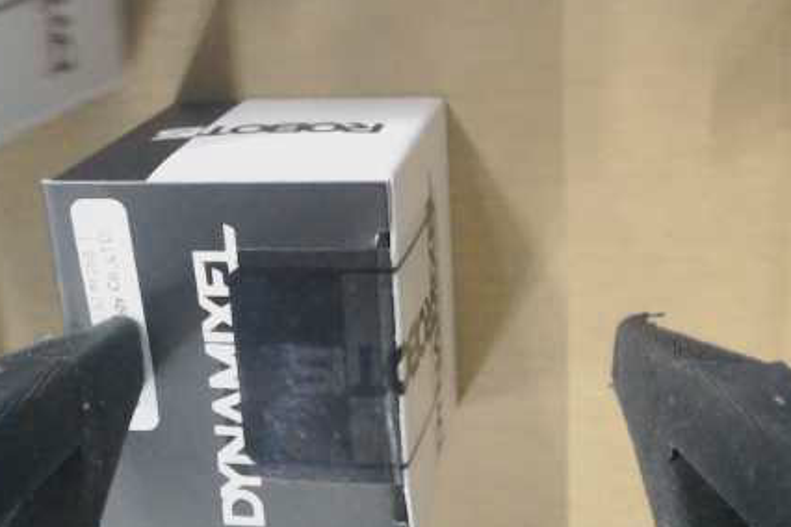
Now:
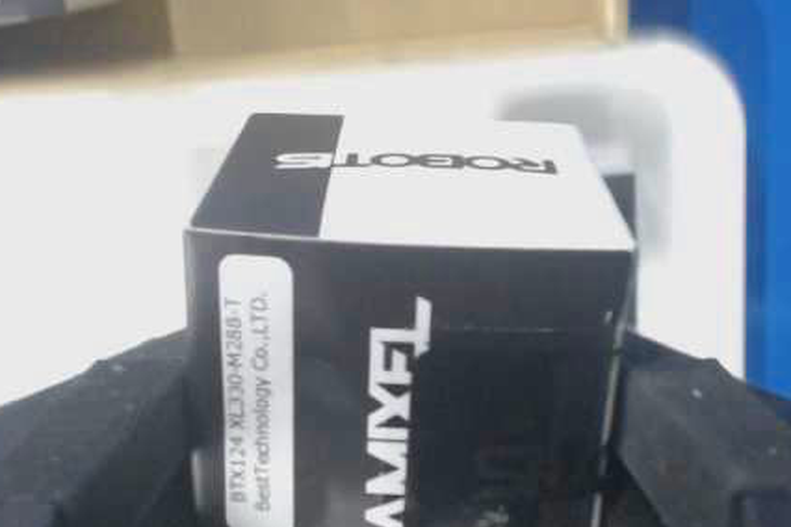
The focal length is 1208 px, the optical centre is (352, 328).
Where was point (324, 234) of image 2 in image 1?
moved
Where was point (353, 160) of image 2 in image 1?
moved
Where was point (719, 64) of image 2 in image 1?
out of view
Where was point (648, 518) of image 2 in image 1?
on the gripper
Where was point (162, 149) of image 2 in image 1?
out of view
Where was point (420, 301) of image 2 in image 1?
moved
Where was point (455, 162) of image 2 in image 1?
moved
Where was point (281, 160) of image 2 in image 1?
moved
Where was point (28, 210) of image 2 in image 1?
out of view
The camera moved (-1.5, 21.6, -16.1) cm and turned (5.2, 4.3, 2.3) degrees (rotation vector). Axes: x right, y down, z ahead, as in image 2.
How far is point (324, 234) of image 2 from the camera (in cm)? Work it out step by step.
In image 1: it moved, so can't triangulate
Estimated depth ≈ 12.5 cm
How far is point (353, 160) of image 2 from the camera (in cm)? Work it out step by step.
In image 1: it moved, so can't triangulate
Estimated depth ≈ 14.8 cm
